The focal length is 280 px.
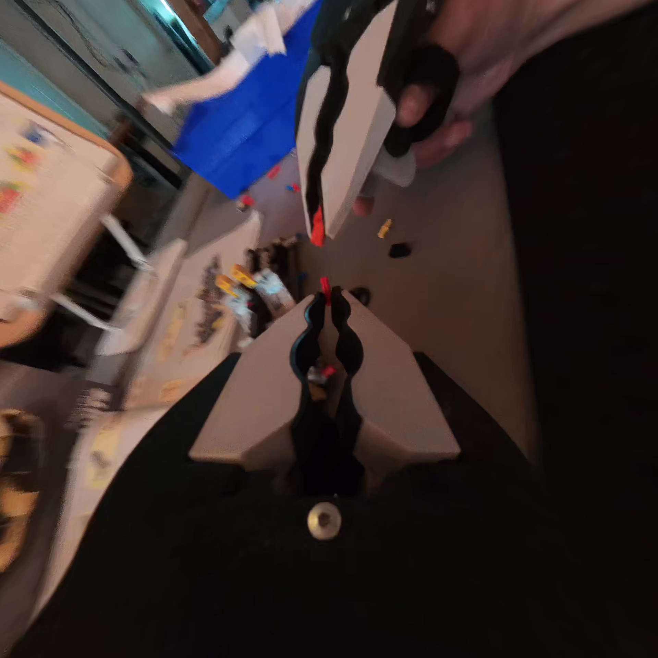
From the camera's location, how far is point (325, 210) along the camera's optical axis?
0.452 ft

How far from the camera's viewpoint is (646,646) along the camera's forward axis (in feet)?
0.25

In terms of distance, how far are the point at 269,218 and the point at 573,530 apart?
37.8cm

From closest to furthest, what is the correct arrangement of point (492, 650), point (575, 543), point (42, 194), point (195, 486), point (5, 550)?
point (492, 650)
point (195, 486)
point (575, 543)
point (5, 550)
point (42, 194)

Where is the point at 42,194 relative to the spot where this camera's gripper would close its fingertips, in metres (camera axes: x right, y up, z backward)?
(-0.377, 0.163, -0.211)

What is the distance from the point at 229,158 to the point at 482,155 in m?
0.36

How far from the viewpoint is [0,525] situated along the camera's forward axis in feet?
0.90

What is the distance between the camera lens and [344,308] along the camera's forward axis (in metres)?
0.12

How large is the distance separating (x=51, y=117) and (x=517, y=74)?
0.58 metres

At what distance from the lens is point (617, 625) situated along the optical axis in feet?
0.26

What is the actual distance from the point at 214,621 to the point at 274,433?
33 mm

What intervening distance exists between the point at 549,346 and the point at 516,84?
19.7cm

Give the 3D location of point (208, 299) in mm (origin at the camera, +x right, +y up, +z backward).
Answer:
(-155, 38, -356)

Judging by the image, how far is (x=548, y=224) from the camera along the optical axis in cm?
14.1

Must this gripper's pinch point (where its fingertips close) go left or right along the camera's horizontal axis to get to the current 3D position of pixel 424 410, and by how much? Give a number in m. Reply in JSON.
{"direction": "right", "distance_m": 0.026}

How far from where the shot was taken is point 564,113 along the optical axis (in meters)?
0.16

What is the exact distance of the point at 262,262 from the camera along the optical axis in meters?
0.25

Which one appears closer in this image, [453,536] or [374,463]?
[453,536]

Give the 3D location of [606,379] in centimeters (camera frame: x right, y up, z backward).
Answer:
(10.4, -1.9, -10.3)

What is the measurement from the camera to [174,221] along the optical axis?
62.1 centimetres

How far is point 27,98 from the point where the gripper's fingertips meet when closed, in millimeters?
567

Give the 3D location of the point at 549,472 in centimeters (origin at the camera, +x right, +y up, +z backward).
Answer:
(8.6, -5.6, -10.8)

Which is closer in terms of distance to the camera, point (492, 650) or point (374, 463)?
point (492, 650)

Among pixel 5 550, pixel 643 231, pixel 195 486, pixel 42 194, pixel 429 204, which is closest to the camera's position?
pixel 195 486

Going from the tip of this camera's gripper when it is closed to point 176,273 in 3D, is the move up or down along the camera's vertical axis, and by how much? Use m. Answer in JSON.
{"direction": "up", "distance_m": 0.078}

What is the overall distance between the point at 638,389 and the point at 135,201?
4668 millimetres

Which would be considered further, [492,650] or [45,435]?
[45,435]
